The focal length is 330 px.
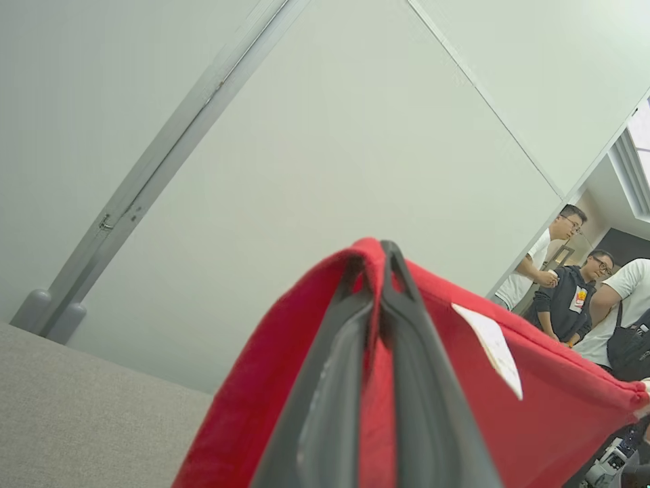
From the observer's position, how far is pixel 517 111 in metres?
0.744

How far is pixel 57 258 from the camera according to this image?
0.710 m

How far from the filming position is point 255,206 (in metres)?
0.749

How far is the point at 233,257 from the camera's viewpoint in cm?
78.2

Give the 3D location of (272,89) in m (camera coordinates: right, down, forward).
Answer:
(-0.102, -0.305, 0.660)

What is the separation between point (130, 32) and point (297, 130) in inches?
12.99

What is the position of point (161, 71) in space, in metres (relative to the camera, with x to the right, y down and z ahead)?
(-0.298, -0.317, 0.627)

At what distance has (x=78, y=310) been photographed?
74.9cm

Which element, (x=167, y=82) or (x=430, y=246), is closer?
(x=167, y=82)

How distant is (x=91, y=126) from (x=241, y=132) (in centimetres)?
26.3

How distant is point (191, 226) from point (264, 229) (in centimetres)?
15.0

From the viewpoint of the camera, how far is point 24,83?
58.9 centimetres

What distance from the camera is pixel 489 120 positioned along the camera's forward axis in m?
0.744

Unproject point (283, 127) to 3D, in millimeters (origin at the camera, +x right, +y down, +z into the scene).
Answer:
(-84, -241, 691)

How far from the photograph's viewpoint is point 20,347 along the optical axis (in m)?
0.418

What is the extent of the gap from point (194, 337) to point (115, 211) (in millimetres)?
324

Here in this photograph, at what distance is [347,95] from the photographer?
680mm

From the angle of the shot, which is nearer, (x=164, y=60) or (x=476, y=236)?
(x=164, y=60)

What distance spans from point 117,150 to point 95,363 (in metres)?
0.400

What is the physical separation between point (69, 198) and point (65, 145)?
0.333 ft
